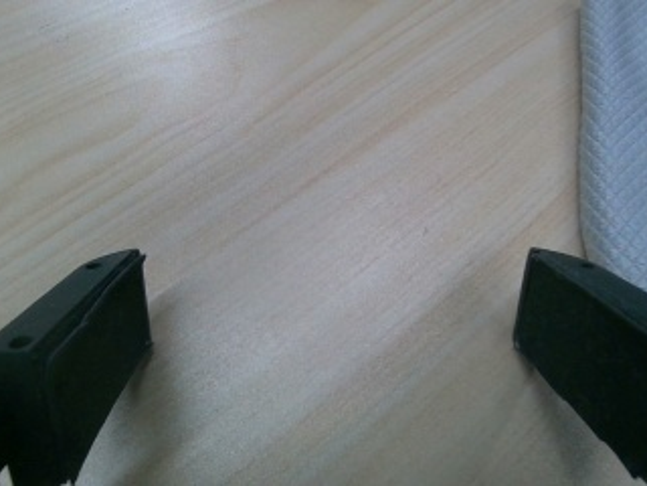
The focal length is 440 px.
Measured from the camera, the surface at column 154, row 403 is 95 millimeters away.
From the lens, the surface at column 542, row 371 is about 97 millimeters away.
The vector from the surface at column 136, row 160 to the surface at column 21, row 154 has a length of 35 millimeters.
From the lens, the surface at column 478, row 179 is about 130 millimeters away.
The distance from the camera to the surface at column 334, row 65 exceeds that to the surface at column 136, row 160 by 24 millimeters.
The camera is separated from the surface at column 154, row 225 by 115 millimeters.
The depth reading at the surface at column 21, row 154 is 124 millimeters.
